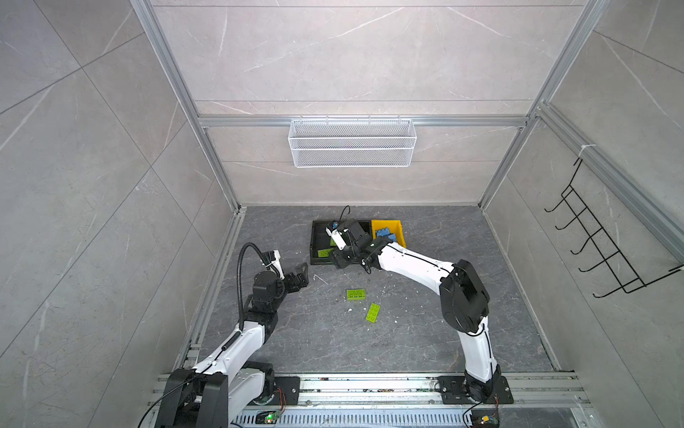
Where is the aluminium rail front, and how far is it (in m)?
(370, 401), 0.740 m
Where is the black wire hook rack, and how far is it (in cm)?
(569, 195), 78.6 cm
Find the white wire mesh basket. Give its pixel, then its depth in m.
(317, 149), 1.013 m
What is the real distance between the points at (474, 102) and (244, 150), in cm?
88.0
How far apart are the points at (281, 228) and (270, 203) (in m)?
0.183
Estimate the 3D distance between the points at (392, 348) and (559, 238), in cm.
65.4
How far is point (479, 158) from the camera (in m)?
1.081
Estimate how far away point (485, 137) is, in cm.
101.1
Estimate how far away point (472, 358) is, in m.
0.618
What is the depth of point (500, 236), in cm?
116.8
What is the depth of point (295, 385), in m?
0.754
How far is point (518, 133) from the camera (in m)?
0.985
